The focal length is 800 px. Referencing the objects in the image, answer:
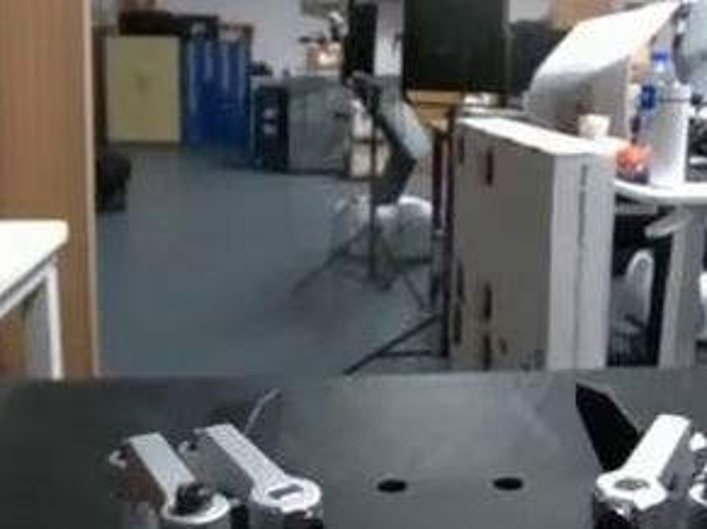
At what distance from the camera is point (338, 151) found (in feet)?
20.939

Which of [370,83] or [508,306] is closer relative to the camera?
[508,306]

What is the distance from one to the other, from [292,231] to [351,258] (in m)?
0.700

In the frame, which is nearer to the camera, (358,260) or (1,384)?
(1,384)

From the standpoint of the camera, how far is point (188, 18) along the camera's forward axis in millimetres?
7227

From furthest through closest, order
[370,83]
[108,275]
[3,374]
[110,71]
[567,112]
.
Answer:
[110,71]
[108,275]
[370,83]
[567,112]
[3,374]

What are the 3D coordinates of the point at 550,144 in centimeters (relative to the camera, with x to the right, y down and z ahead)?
(36.1, -22.0, 142.9)

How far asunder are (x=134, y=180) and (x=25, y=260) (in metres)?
5.220

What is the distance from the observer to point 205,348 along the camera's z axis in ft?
9.404

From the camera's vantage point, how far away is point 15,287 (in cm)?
99.1

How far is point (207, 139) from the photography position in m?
7.560

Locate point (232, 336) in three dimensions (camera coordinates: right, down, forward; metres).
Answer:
(-0.439, 0.257, 2.972)

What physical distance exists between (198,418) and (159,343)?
2.422 m

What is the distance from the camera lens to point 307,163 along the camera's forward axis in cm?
651.6

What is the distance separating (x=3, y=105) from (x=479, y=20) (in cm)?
130.7

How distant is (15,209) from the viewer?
221.5cm

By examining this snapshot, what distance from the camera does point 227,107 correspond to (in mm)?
7431

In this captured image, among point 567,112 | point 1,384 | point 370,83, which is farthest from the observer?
point 370,83

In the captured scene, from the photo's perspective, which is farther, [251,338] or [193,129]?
[193,129]

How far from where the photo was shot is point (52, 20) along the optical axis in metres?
1.976

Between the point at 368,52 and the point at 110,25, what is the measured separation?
498.8 cm

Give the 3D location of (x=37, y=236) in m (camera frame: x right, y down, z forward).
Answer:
(-0.437, -0.041, 1.133)

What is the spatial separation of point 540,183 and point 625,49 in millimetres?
1273
